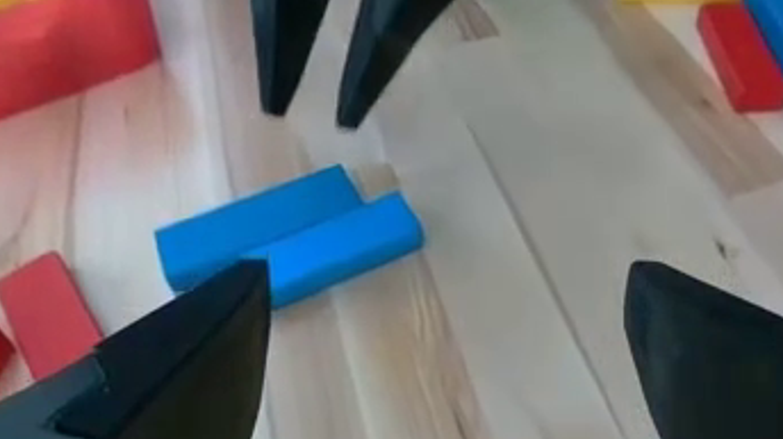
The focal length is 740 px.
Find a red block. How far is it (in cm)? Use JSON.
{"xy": [756, 87], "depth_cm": 35.9}
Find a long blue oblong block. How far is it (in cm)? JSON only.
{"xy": [372, 235], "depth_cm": 31.6}
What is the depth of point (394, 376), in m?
0.28
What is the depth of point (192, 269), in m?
0.31
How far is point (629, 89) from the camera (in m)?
0.39
